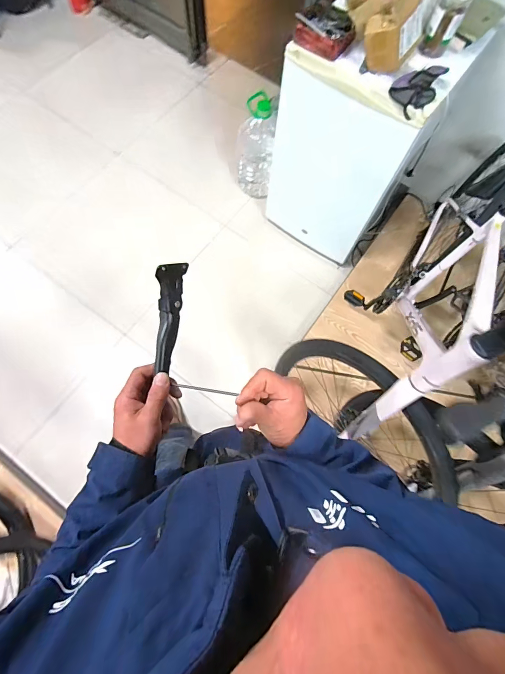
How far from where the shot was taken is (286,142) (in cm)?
134.2

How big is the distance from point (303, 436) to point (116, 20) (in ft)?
8.914

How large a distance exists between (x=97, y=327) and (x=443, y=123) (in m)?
1.779

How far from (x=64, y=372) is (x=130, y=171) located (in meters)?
1.069

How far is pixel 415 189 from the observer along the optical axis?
1.673 m

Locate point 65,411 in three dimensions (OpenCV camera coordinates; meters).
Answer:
(-0.812, 0.325, 1.454)

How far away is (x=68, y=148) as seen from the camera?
5.692 feet

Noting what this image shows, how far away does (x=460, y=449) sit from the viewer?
775 millimetres

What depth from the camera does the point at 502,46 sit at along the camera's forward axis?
1.134 meters

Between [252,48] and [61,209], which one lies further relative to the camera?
[252,48]

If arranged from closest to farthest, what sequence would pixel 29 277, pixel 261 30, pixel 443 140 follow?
pixel 443 140
pixel 29 277
pixel 261 30

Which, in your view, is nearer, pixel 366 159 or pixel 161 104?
pixel 366 159

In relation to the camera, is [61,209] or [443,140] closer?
[443,140]

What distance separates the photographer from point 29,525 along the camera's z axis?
4.066ft

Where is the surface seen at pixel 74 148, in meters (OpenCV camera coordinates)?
(-0.923, -0.979, 1.736)

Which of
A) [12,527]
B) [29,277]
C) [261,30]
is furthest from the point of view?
[261,30]

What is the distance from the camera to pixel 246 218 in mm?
1736

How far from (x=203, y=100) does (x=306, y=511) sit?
217.6 cm

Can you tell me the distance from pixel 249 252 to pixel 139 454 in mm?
1327

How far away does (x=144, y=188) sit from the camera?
5.629ft

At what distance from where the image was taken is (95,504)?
410 mm

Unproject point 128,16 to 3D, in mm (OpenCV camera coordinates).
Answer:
(-755, -1949, 2032)

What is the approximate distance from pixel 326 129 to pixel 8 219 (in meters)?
1.586
